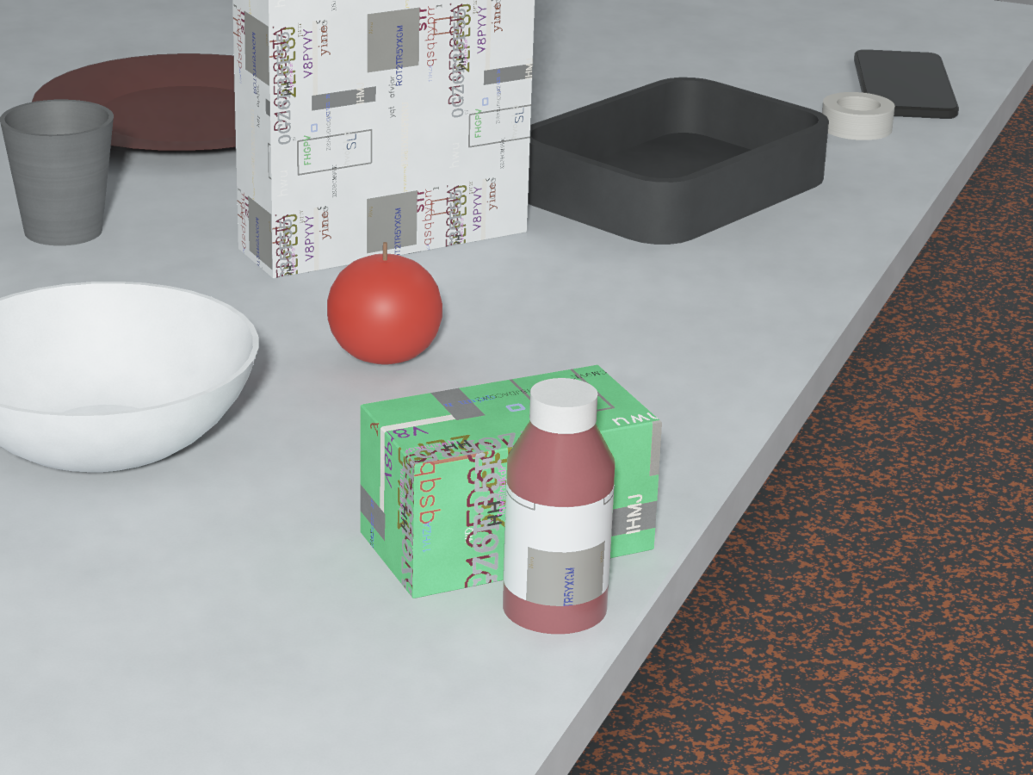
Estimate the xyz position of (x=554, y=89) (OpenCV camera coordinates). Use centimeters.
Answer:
(2.9, -22.7, 177.5)

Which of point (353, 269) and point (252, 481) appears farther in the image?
point (353, 269)

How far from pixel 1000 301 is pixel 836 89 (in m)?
1.361

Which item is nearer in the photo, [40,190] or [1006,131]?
[40,190]

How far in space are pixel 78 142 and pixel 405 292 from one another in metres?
0.270

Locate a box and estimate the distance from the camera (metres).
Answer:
[462, 476], 1.071 metres

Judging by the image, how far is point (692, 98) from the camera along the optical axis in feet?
5.488

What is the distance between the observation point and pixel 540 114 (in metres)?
1.721

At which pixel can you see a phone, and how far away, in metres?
(907,82), 1.790 metres

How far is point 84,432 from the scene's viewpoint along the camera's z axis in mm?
1135

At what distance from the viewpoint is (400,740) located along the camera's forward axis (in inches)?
38.71

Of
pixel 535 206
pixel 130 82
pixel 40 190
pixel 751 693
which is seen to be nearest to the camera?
pixel 40 190

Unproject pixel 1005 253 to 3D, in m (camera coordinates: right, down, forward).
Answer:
(0.680, -0.186, 3.246)

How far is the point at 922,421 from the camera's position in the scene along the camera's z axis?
275.8cm

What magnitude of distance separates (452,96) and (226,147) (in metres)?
0.221

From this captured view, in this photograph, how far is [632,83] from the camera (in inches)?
70.61

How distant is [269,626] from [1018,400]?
189.9 centimetres

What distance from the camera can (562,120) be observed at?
1584 millimetres

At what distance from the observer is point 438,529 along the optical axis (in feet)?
3.535
